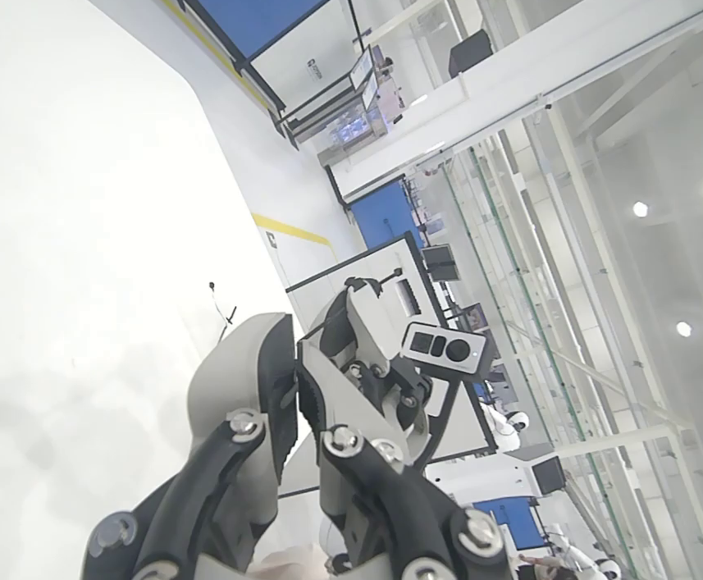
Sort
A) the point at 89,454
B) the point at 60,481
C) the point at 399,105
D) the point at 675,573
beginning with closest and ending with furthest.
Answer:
1. the point at 60,481
2. the point at 89,454
3. the point at 399,105
4. the point at 675,573

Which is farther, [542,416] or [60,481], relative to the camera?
[542,416]

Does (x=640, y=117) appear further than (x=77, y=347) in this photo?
Yes

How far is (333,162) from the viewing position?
340.9 cm

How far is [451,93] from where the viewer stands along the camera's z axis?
10.442 feet

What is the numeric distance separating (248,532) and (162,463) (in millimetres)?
209

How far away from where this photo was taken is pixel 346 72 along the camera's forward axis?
279.8 centimetres

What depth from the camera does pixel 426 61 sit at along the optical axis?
4236 millimetres

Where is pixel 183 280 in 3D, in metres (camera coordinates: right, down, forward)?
(-0.178, -0.008, 0.359)

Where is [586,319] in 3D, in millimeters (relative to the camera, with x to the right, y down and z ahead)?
(2329, 355, 4197)

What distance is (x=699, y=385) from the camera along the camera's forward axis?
11.968ft

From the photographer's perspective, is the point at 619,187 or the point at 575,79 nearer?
the point at 575,79

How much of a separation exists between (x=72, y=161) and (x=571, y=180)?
4420 millimetres

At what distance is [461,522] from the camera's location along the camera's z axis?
0.071 m

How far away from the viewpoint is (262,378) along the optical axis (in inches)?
3.79

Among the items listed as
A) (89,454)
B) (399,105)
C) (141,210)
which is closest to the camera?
(89,454)

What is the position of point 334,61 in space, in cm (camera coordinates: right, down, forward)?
(-16.2, -154.3, 272.1)

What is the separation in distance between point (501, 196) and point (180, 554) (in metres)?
4.659

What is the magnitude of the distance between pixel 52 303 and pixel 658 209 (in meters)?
4.326

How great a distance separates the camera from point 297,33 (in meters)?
2.447

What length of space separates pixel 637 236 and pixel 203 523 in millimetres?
4507

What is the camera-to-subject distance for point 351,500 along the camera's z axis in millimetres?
80

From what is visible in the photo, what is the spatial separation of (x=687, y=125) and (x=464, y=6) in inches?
88.93
